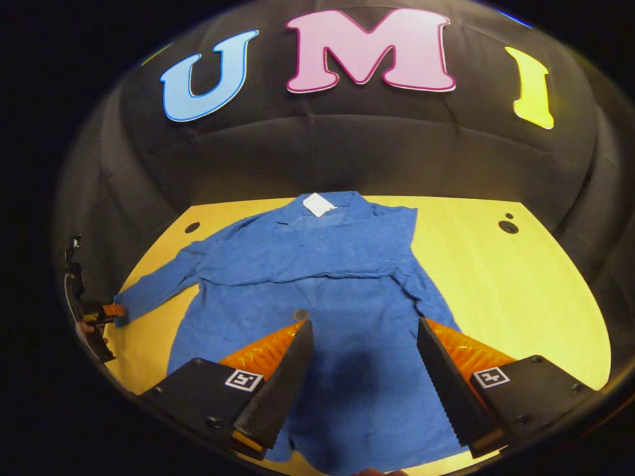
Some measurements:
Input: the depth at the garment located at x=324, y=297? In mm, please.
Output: ~308 millimeters
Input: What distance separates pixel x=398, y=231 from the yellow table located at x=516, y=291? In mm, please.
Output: ~259 millimeters
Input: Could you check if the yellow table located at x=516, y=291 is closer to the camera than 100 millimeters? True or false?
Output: false
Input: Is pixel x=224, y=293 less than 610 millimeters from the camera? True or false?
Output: true
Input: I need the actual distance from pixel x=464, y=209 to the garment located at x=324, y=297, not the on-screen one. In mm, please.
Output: ~417 millimeters
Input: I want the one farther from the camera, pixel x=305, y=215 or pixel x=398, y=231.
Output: pixel x=305, y=215
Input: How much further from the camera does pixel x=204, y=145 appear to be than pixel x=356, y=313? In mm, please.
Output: ~224 millimeters
